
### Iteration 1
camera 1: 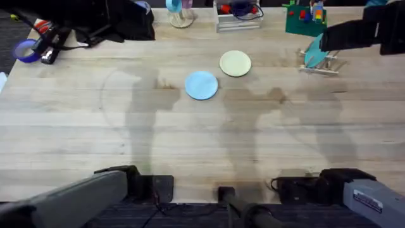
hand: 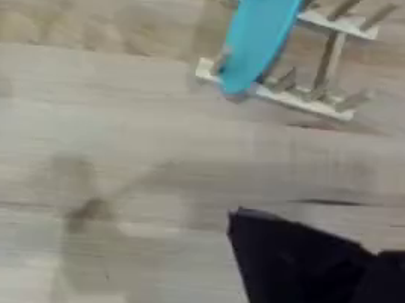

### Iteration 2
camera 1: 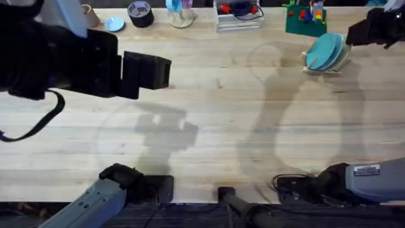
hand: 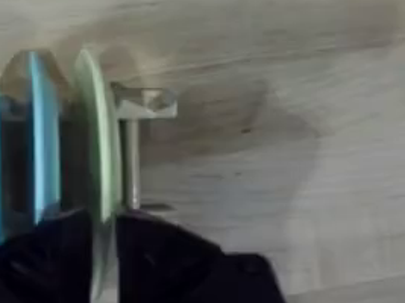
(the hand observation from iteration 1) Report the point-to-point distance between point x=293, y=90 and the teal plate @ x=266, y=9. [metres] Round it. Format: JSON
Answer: {"estimate_m": 0.08}
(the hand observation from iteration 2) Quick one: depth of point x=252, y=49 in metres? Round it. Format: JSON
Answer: {"estimate_m": 0.33}
